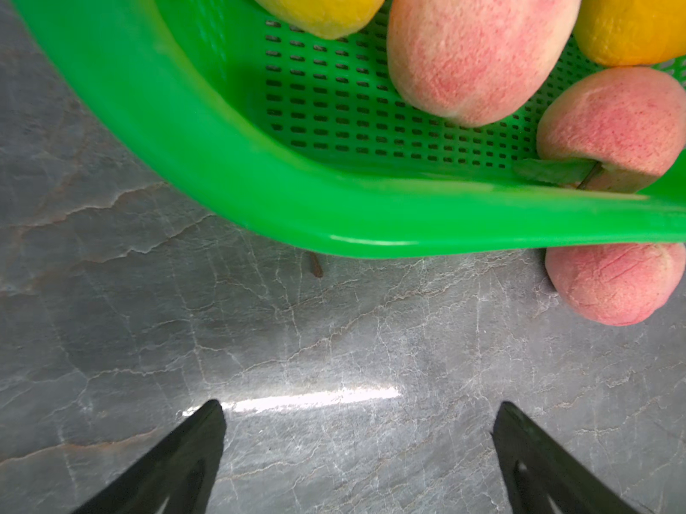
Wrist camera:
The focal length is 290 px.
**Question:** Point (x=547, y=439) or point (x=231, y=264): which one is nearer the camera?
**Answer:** point (x=547, y=439)

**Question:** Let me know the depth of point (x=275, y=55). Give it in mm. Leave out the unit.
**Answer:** 142

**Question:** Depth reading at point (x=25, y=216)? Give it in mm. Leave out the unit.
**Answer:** 114

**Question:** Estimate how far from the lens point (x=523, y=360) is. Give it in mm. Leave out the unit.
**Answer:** 212

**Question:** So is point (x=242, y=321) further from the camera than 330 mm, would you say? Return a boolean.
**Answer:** false

